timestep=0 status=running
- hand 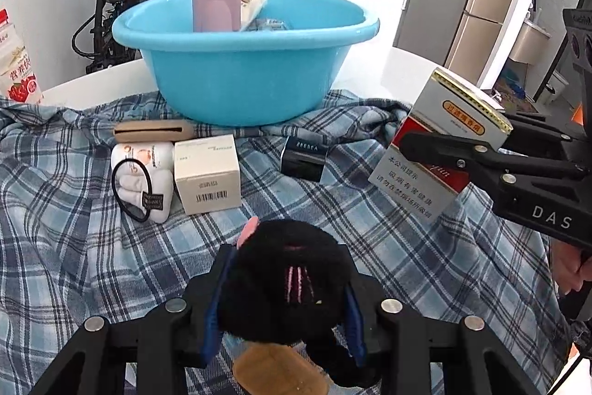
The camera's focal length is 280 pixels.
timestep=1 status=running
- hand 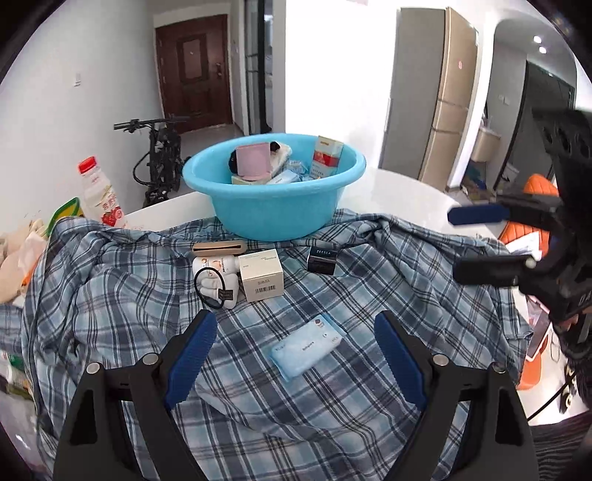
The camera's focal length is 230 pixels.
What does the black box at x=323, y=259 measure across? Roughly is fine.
4 centimeters
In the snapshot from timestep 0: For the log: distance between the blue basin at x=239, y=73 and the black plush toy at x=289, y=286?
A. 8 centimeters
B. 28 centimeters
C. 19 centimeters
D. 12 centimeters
C
